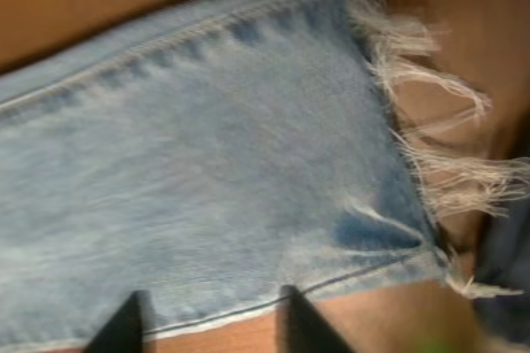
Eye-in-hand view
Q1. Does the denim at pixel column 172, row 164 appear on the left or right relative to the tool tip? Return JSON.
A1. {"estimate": "left"}

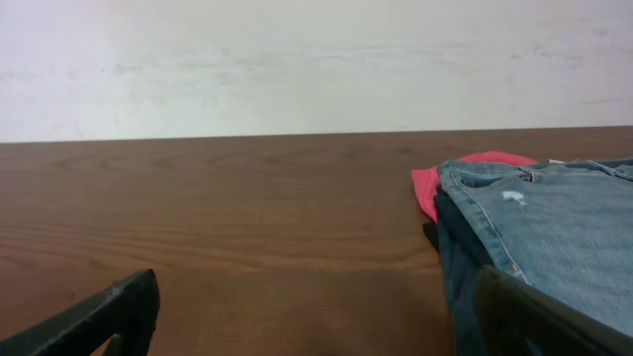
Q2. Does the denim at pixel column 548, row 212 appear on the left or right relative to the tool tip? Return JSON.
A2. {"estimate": "right"}

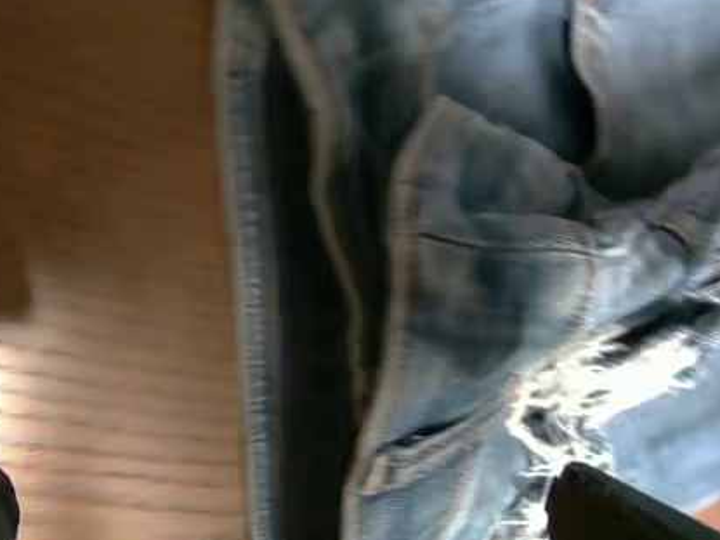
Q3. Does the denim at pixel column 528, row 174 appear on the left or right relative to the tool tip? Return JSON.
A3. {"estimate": "right"}

